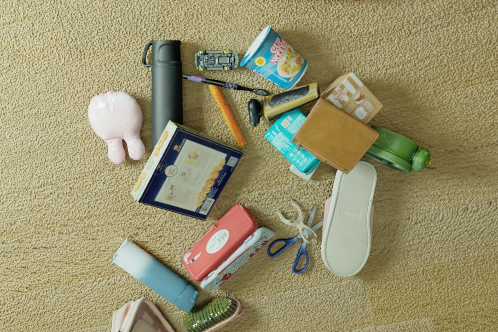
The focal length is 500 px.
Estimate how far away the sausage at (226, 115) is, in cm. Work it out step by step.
Edges: (213, 85), (244, 148)
True span across the line of sight: about 15.0 cm
Span in pixels = sqrt((244 - 213)^2 + (148 - 85)^2) = 70 px
Depth = focal length * true span / span in pixels = 500 * 15.0 / 70 = 107.1 cm
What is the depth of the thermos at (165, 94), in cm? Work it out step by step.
Edges: (148, 42), (153, 147)
True span across the line of sight: about 22.4 cm
Span in pixels = sqrt((153 - 148)^2 + (147 - 42)^2) = 105 px
Depth = focal length * true span / span in pixels = 500 * 22.4 / 105 = 106.7 cm
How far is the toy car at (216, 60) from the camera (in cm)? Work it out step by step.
Edges: (194, 60), (238, 60)
True span across the line of sight: about 9.2 cm
Span in pixels = 238 - 194 = 44 px
Depth = focal length * true span / span in pixels = 500 * 9.2 / 44 = 104.5 cm
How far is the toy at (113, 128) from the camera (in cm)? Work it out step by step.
Edges: (118, 91), (118, 164)
True span across the line of sight: about 16.0 cm
Span in pixels = 164 - 91 = 73 px
Depth = focal length * true span / span in pixels = 500 * 16.0 / 73 = 109.6 cm
